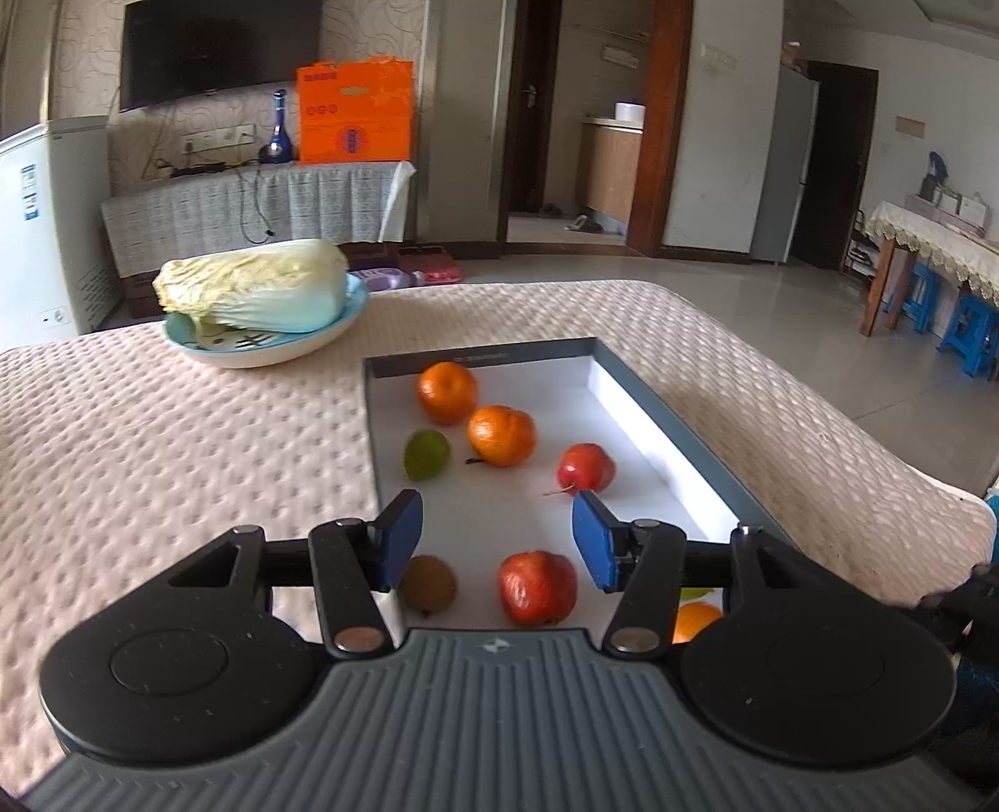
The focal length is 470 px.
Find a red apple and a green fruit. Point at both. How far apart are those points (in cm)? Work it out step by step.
Red apple: at (584, 468), depth ≈ 24.2 cm
Green fruit: at (427, 453), depth ≈ 25.2 cm
Difference in the image plane ≈ 8.5 cm
Depth difference = 25.2 - 24.2 = 1.0 cm
Straight-line distance = √(difference in the image plane² + depth difference²) = √(8.5² + 1.0²) = 8.6 cm
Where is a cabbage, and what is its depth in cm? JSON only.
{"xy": [251, 286], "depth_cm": 35.3}
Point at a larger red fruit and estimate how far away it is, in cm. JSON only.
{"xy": [537, 588], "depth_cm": 17.3}
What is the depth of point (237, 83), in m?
1.370
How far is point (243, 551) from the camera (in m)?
0.082
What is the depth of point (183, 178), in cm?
137.6
